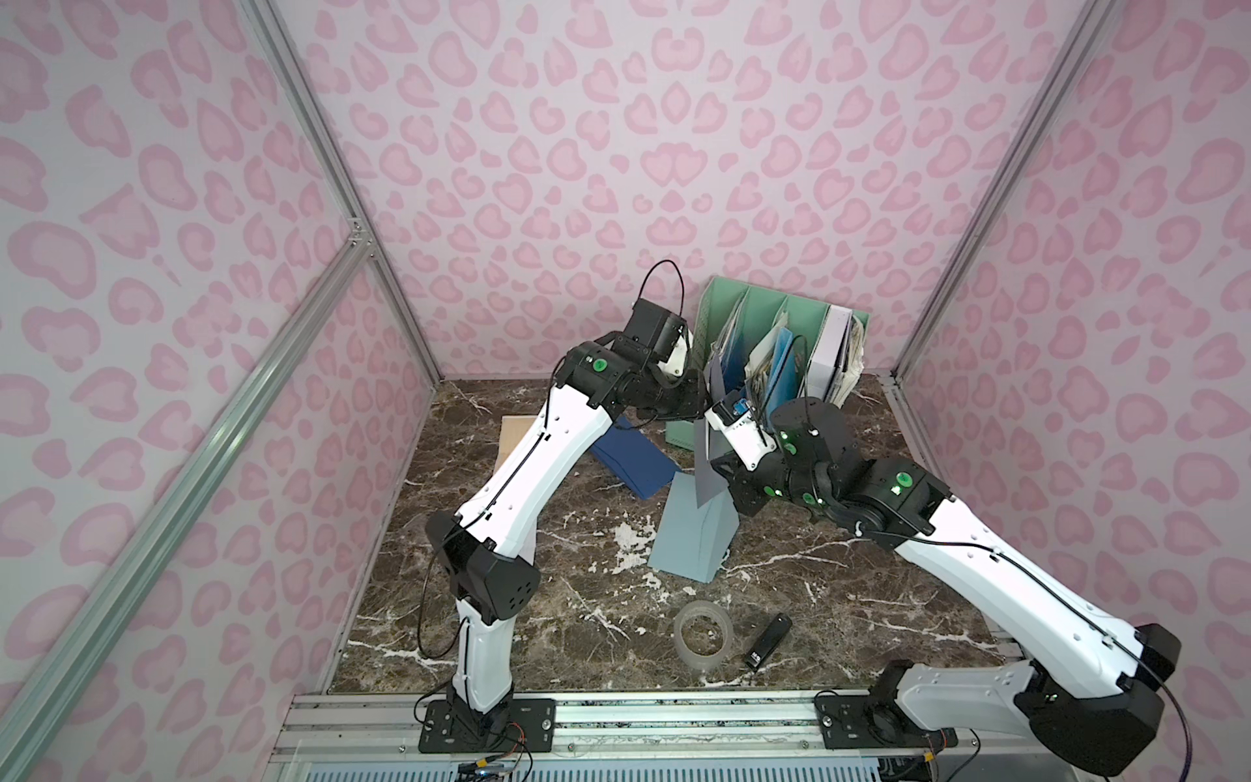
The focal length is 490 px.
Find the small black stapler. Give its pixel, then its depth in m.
(770, 638), 0.809 m
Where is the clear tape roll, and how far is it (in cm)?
(704, 631), 84.5 cm
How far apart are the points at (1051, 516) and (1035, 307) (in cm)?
36.4
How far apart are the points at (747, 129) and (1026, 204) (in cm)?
51.7
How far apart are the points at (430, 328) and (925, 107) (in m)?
1.086
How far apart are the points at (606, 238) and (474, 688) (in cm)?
81.6
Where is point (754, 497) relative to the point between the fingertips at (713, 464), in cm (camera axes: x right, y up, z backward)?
3.8, -3.1, 9.1
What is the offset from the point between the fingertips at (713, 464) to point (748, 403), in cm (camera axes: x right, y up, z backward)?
2.2, 8.5, 13.2
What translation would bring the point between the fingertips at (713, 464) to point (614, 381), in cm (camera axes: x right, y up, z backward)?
-12.9, 10.5, 18.7
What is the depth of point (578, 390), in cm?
51.4
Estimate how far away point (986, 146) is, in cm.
86.1
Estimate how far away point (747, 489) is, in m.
0.596
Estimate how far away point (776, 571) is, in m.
0.910
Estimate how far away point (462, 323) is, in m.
1.155
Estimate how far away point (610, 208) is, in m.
0.952
